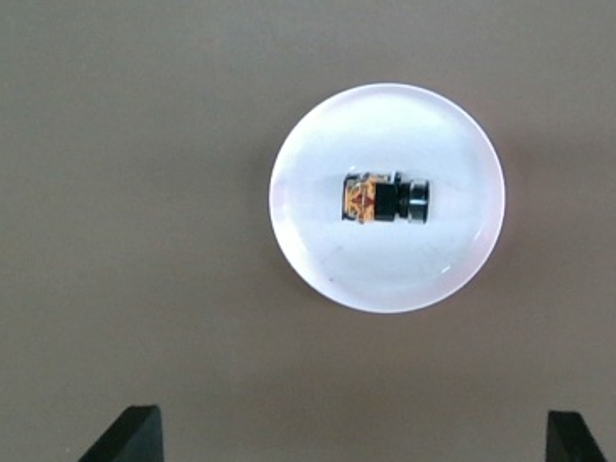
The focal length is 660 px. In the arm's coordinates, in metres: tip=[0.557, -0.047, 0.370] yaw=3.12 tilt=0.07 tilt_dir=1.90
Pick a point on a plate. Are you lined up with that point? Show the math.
Plate: at (378, 266)
Spot straight below the gripper: (373, 184)
Error right in the picture ≈ 0.002 m
Error up in the picture ≈ -0.074 m
Picture right, in the arm's axes = (cos(yaw), sin(yaw)) = (cos(3.12), sin(3.12)) = (-1.000, 0.022)
Picture up, in the arm's axes = (-sin(yaw), cos(yaw)) = (-0.022, -1.000)
Move = error right · picture right + error up · picture up = 0.002 · (-1.000, 0.022) + (-0.074) · (-0.022, -1.000) = (0.000, 0.074) m
Target = tip + move = (0.557, -0.047) + (0.000, 0.074) = (0.557, 0.027) m
Distance to move = √(0.000² + 0.074²) = 0.074 m
Lined up (within 0.02 m)? 0.074 ≥ 0.02, so no
